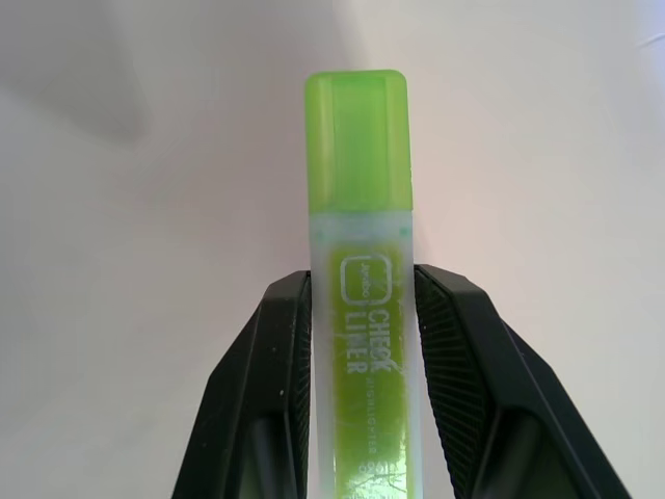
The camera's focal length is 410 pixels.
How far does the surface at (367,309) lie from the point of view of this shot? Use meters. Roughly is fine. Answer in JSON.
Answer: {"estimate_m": 0.09}
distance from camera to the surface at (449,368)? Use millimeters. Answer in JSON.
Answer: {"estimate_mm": 71}
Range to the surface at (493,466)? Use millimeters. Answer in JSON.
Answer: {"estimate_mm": 61}
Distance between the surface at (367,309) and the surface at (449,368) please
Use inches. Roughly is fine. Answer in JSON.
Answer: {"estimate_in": 1}
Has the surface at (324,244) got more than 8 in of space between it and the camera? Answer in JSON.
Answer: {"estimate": false}
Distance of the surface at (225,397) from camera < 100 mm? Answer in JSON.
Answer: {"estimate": true}
